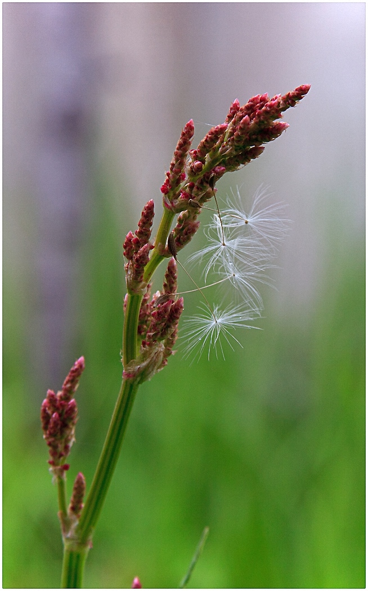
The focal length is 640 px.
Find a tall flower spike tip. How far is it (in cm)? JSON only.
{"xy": [61, 418], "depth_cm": 8.7}
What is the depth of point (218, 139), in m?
0.078
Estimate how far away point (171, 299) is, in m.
0.082
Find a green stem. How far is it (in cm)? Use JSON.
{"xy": [114, 434], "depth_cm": 8.0}
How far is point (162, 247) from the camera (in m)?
0.080
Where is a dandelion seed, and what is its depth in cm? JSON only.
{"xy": [228, 249], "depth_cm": 10.7}
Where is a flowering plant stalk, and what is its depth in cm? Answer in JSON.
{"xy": [168, 304], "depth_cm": 8.0}
